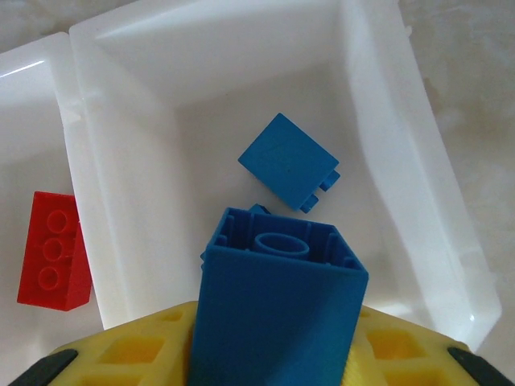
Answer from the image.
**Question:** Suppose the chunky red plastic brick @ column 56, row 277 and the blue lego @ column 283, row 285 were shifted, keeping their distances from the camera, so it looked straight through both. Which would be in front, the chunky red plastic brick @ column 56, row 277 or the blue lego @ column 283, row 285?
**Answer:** the blue lego

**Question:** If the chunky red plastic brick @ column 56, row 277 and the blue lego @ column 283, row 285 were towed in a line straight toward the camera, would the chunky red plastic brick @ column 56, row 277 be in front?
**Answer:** no

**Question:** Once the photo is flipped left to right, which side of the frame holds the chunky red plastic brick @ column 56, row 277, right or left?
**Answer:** right

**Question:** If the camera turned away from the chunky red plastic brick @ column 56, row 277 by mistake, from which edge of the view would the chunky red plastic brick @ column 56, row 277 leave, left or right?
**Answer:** left

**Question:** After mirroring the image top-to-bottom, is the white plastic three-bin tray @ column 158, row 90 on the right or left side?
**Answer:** left

